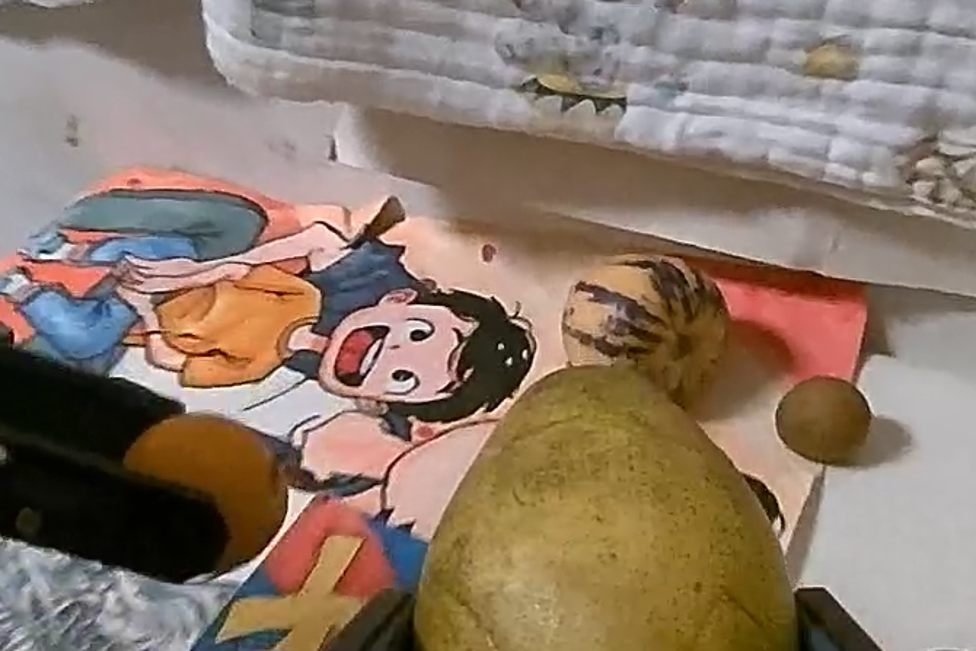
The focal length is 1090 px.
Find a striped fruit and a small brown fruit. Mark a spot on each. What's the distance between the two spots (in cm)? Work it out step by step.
Striped fruit: at (647, 328), depth ≈ 33.7 cm
Small brown fruit: at (822, 420), depth ≈ 33.4 cm
Offset across the image ≈ 6.1 cm
Depth offset = 33.7 - 33.4 = 0.3 cm
Total distance = √(offset across the image² + depth offset²) = √(6.1² + 0.3²) = 6.1 cm
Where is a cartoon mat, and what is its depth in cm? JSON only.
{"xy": [244, 296], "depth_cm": 41.8}
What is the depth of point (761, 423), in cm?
35.8
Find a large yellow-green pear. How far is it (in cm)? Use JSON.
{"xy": [608, 602], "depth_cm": 11.7}
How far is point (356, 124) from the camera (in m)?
0.41
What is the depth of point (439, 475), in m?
0.34
